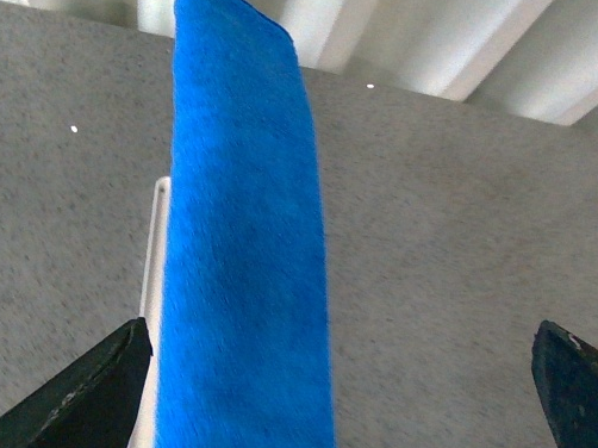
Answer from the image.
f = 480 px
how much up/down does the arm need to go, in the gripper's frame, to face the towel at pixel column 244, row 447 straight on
4.1 inches down
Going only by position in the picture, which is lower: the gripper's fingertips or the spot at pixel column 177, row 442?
the spot at pixel column 177, row 442
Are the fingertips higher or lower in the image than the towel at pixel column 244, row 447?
higher
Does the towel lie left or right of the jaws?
left
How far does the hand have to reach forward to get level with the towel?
1.9 inches
